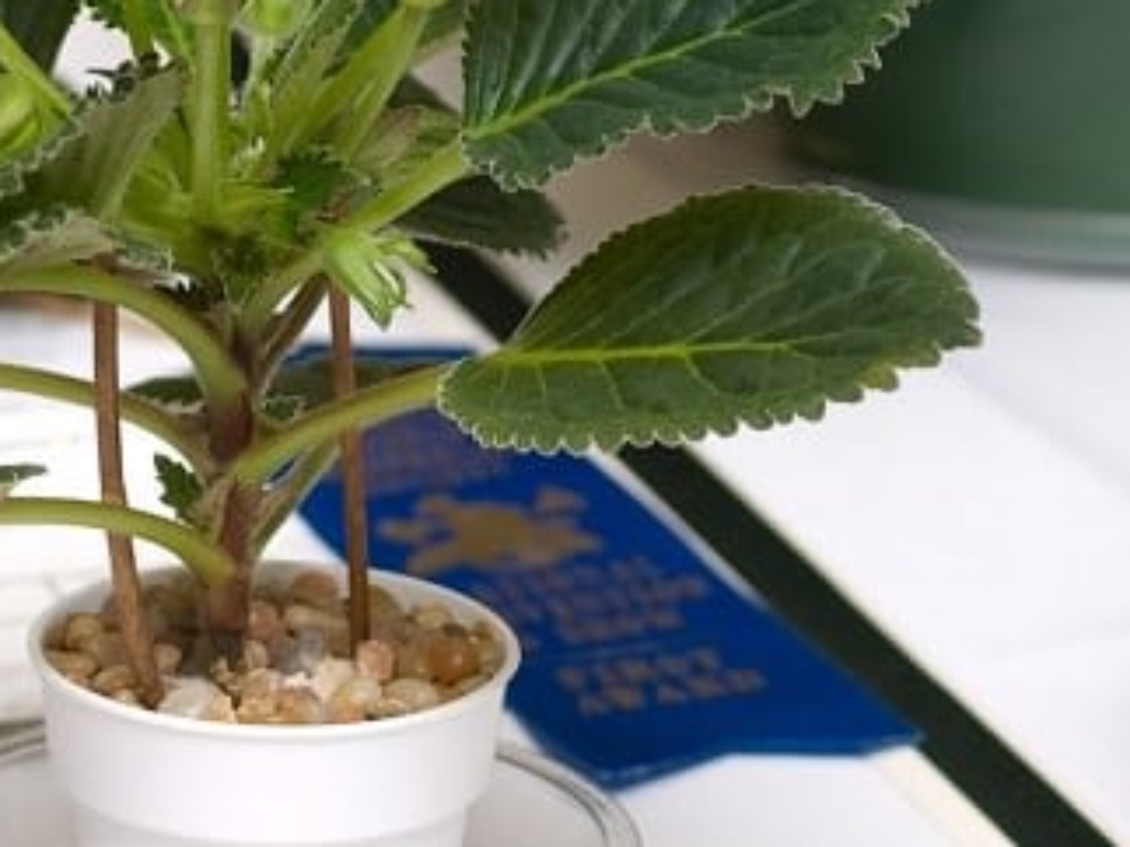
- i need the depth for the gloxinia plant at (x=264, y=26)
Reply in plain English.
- The gloxinia plant at (x=264, y=26) appears at a camera distance of 0.647 metres.
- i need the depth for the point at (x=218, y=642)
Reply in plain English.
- The point at (x=218, y=642) appears at a camera distance of 0.688 metres.
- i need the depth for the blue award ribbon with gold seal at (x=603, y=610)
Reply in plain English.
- The blue award ribbon with gold seal at (x=603, y=610) appears at a camera distance of 0.850 metres.
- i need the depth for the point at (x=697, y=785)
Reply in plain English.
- The point at (x=697, y=785) appears at a camera distance of 0.790 metres.
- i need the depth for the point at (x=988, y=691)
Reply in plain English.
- The point at (x=988, y=691) appears at a camera distance of 0.826 metres.
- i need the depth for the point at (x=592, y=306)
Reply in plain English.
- The point at (x=592, y=306) appears at a camera distance of 0.648 metres.
